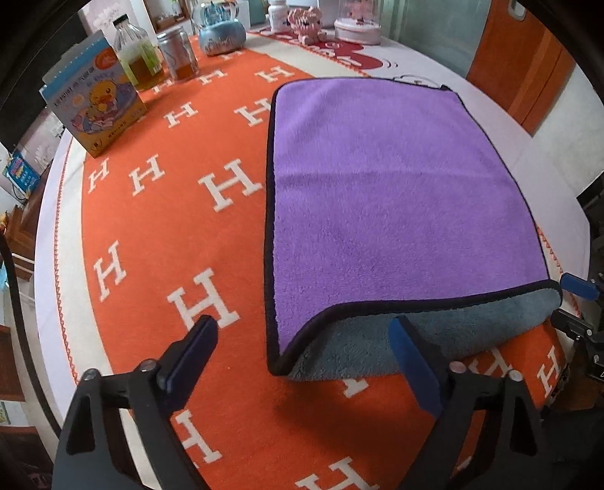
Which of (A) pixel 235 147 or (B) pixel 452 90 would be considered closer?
(A) pixel 235 147

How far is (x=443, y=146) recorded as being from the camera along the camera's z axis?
19.7 cm

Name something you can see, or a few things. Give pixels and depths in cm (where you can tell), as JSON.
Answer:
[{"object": "jar", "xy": [177, 54]}, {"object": "bottle", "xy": [138, 52]}, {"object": "pink toy", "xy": [308, 22]}, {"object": "snow globe", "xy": [221, 28]}, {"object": "duck-print box", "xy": [94, 109]}, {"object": "purple towel", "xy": [392, 196], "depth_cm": 17.6}]

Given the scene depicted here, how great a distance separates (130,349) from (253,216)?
15.8 cm

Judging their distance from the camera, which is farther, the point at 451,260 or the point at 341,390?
the point at 451,260

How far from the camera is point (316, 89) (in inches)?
9.16

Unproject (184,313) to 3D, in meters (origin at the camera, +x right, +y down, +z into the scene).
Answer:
(-0.088, 0.044, 0.156)

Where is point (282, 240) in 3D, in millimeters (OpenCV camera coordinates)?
(-13, -11, 167)

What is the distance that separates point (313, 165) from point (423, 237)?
0.356 ft

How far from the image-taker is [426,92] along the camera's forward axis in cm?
23.9

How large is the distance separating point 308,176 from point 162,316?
0.165 metres

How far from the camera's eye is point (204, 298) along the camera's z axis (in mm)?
159

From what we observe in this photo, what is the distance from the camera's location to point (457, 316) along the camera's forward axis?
130mm

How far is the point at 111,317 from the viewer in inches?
6.10

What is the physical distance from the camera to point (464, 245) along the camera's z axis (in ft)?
0.521

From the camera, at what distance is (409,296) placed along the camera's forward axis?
148mm

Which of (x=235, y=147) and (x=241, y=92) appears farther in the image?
(x=241, y=92)

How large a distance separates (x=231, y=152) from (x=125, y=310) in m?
0.181
